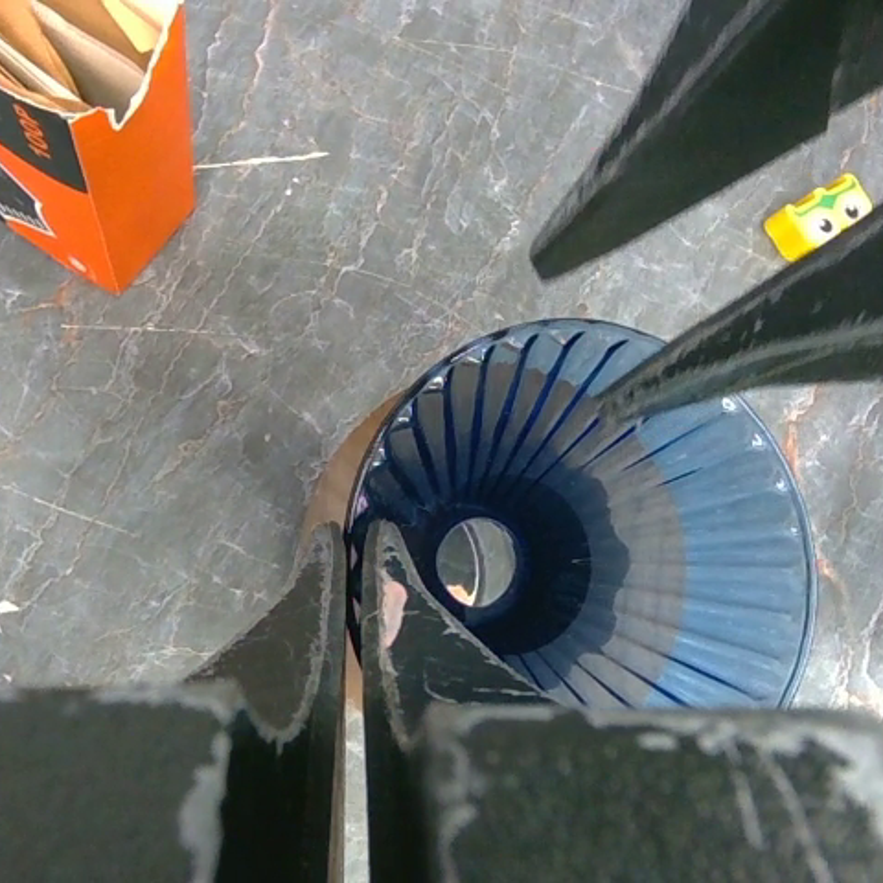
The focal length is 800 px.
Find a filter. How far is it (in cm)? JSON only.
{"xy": [606, 541], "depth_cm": 19.4}
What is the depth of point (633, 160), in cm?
13.4
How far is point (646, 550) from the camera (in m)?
0.18
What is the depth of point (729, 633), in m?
0.16
